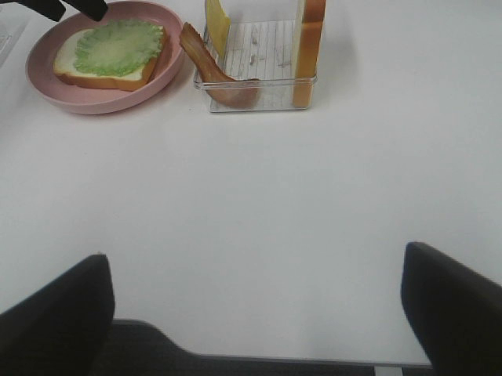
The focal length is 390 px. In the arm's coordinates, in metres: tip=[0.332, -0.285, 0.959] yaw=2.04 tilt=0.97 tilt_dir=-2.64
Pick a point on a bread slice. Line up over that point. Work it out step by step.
Bread slice: pixel (129, 82)
Going straight down, the gripper lands: below the image
Offset right in the image: about -0.147 m
Offset up in the image: about 0.316 m
Image right, in the arm's axes = (cos(yaw), sin(yaw)) = (cos(2.04), sin(2.04)) = (-0.452, 0.892)
Image up, in the arm's axes = (-sin(yaw), cos(yaw)) = (-0.892, -0.452)
Move = offset right * image right + offset up * image up = -0.147 * (-0.452, 0.892) + 0.316 * (-0.892, -0.452) = (-0.215, -0.274) m
Goal = tip + move = (0.332, -0.285) + (-0.215, -0.274) = (0.117, -0.559) m
Distance to move = sqrt((-0.215)^2 + (-0.274)^2) = 0.348 m
Lined up to begin with (within 0.02 m)? 0.348 >= 0.02, so no
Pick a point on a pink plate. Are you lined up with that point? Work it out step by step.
Pink plate: pixel (75, 99)
Going straight down, the gripper lands: below the image
Offset right in the image: about -0.219 m
Offset up in the image: about 0.312 m
Image right, in the arm's axes = (cos(yaw), sin(yaw)) = (cos(2.04), sin(2.04)) = (-0.452, 0.892)
Image up, in the arm's axes = (-sin(yaw), cos(yaw)) = (-0.892, -0.452)
Move = offset right * image right + offset up * image up = -0.219 * (-0.452, 0.892) + 0.312 * (-0.892, -0.452) = (-0.179, -0.336) m
Goal = tip + move = (0.332, -0.285) + (-0.179, -0.336) = (0.153, -0.621) m
Distance to move = sqrt((-0.179)^2 + (-0.336)^2) = 0.381 m
Lined up (within 0.02 m)? 0.381 >= 0.02, so no
